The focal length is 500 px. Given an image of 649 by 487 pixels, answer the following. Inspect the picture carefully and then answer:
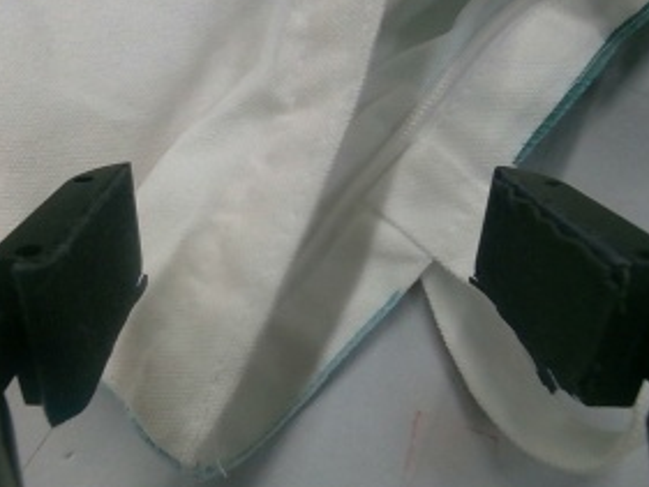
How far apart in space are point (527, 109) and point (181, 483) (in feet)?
0.44

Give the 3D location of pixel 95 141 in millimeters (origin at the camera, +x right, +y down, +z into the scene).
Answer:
(-59, -26, 124)

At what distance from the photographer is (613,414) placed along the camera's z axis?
15.2 centimetres

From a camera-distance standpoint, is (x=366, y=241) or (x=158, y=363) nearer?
(x=158, y=363)

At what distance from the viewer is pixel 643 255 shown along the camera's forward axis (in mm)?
77

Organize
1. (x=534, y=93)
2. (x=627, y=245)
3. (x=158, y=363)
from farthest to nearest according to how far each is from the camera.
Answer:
(x=534, y=93) → (x=158, y=363) → (x=627, y=245)

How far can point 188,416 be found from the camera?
0.11 metres

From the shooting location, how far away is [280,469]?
13.5 centimetres

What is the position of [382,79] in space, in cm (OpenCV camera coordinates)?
(1.6, -4.8, 14.9)

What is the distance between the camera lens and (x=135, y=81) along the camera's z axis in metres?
0.13

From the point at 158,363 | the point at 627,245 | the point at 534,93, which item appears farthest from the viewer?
the point at 534,93

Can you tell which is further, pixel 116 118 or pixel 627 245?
pixel 116 118

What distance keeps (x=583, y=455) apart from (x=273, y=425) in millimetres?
87

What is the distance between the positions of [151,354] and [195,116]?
6.9 cm

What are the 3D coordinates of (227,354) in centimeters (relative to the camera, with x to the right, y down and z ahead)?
(-2.3, 2.6, 11.4)

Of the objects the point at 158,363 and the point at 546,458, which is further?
the point at 546,458

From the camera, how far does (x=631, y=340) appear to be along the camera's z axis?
79 millimetres

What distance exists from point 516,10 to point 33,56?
0.423 feet

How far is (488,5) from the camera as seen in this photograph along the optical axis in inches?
5.71

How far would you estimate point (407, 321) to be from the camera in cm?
15.6

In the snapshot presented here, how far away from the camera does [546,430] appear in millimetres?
146

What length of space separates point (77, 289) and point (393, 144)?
0.10 metres

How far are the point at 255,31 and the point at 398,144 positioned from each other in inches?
2.39
